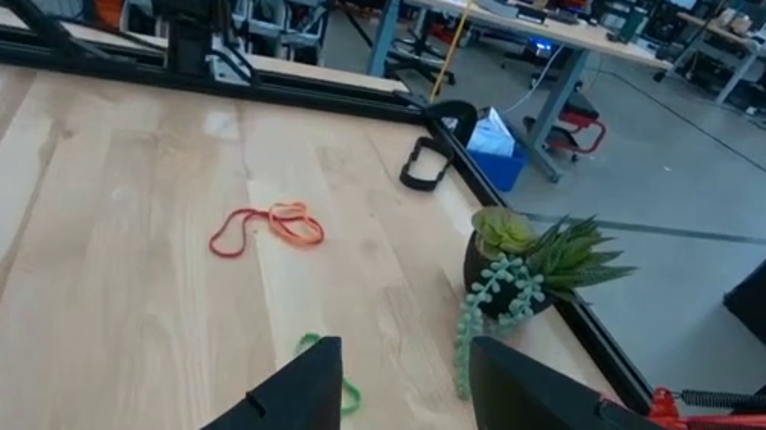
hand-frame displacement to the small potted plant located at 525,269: right 13 centimeters, down 9 centimeters, forward 30 centimeters
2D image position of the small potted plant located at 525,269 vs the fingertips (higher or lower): higher
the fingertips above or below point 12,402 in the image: above
